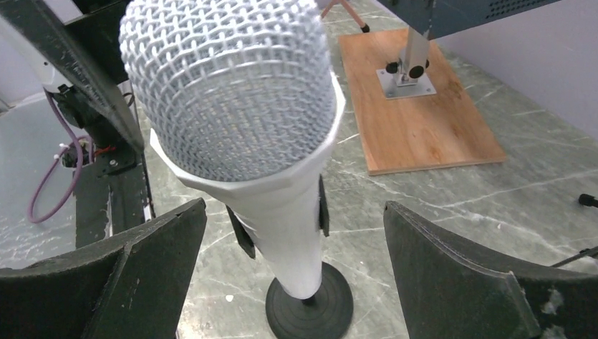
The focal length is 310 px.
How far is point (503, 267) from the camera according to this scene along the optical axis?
68mm

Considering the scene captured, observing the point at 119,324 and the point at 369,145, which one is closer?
the point at 119,324

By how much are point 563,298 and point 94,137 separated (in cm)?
70.0

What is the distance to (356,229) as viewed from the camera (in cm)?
45.4

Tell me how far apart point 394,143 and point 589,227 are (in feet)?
0.954

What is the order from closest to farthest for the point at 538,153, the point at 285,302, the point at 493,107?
the point at 285,302, the point at 538,153, the point at 493,107

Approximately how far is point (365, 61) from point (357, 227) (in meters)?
0.414

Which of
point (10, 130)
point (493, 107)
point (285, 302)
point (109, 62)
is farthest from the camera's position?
point (10, 130)

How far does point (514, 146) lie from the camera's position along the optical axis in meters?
0.515

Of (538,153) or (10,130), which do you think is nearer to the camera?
(538,153)

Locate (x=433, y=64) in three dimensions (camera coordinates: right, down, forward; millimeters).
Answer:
(291, -228, 663)

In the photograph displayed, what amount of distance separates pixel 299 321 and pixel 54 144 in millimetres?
624

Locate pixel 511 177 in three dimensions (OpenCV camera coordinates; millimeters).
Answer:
(334, 12, 478)

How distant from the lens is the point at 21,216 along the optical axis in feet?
1.762

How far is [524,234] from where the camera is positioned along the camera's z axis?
0.419 m

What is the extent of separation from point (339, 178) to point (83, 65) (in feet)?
1.289

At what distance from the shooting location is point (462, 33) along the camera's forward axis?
67.6 cm

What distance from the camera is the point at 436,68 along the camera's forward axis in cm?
65.4

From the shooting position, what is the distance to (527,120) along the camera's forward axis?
0.550 metres

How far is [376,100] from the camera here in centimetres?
60.8

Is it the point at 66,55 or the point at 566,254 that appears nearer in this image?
the point at 66,55

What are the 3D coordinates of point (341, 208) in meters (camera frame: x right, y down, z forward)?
(0.065, 0.060, 0.477)

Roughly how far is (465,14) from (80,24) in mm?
280
